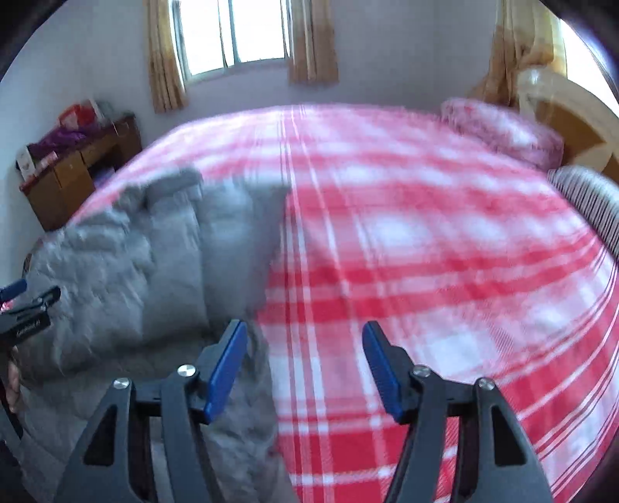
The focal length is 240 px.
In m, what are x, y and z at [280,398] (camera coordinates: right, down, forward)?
(-0.017, 0.100, 0.158)

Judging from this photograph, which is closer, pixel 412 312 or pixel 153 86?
pixel 412 312

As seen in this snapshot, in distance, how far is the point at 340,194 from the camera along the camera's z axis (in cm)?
34.3

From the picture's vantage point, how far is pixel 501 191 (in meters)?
0.354

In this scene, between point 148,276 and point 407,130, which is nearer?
point 148,276

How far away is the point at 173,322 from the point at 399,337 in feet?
0.614

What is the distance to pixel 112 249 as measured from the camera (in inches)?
10.59

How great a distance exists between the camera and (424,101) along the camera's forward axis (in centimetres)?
154.7

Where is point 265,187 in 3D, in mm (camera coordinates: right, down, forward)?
(-45, -92, 270)

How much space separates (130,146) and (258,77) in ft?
4.291

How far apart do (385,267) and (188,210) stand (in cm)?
25.1

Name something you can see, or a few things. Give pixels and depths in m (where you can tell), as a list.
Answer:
- bare plaid cover [426,232]: 0.271 m
- pink pillow [502,131]
- headboard [573,112]
- striped cushion [592,205]
- jacket [135,251]: 0.245 m

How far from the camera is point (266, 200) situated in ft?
0.826

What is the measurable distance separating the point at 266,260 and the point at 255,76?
1.996 m

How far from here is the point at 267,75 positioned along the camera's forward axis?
1.458 metres

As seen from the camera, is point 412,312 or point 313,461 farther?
point 412,312

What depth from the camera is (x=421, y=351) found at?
6.72 inches

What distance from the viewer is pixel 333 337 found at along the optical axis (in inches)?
7.52
